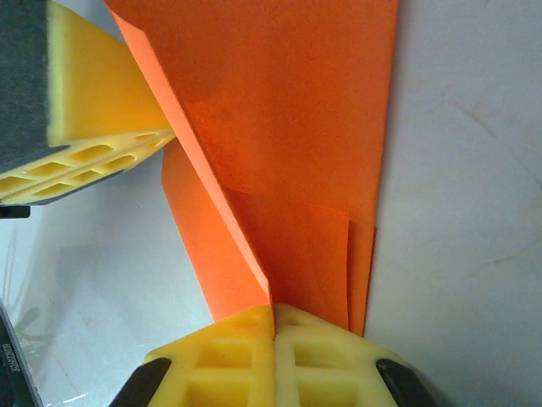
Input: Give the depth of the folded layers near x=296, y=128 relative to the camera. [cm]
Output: The camera is 8.9 cm from the folded layers near x=296, y=128.
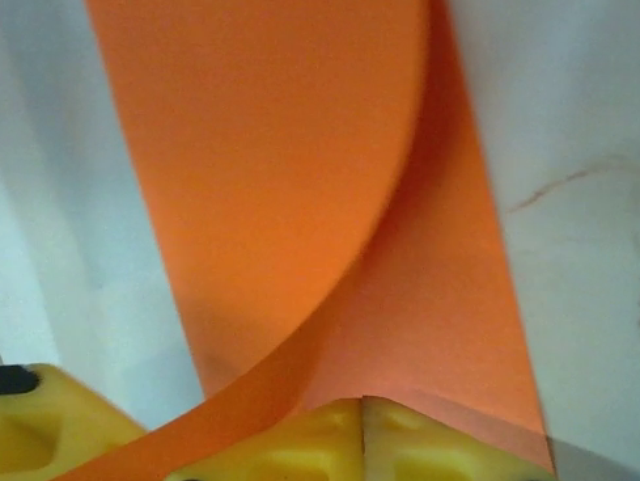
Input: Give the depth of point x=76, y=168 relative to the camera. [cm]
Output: The camera is 20.4 cm from point x=76, y=168.
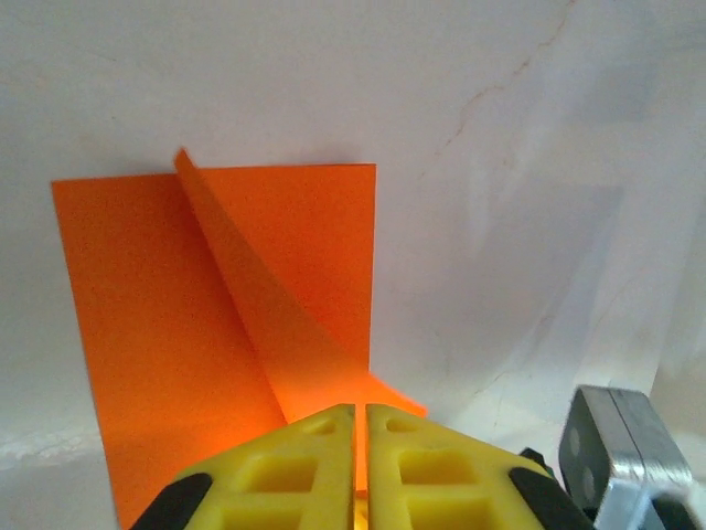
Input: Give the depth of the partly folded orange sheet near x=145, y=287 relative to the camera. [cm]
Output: The camera is 11.6 cm from the partly folded orange sheet near x=145, y=287.
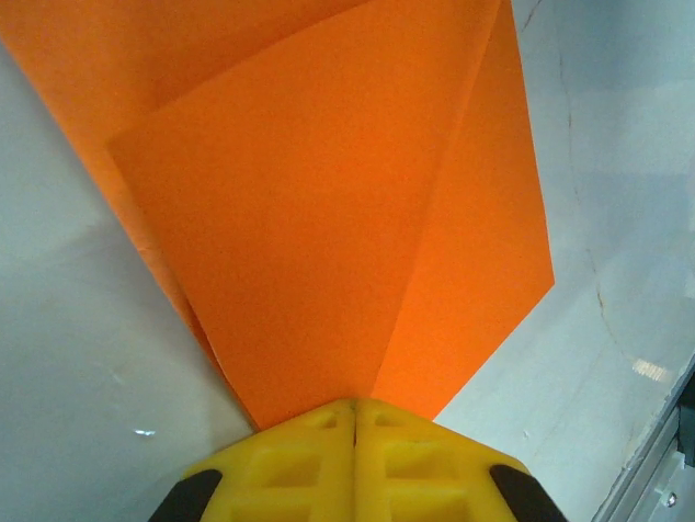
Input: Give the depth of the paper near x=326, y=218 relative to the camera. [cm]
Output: The camera is 8.1 cm from the paper near x=326, y=218.
